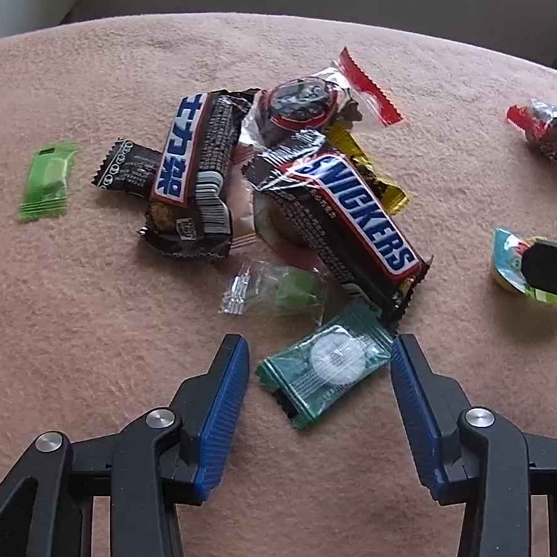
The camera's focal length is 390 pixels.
how wide would u say the green mint packet at (308, 375) is
Answer:
2.3 cm
Estimate the distance between the camera and the small green snack packet at (44, 198).
Answer:
13.9 cm
